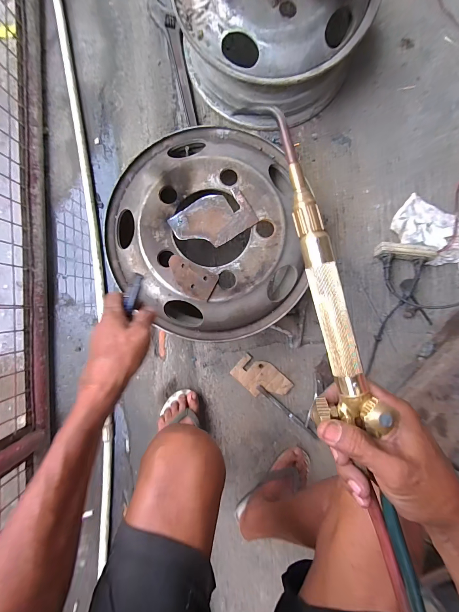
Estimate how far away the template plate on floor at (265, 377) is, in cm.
74.4
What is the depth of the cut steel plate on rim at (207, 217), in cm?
53.4
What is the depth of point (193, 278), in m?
0.528
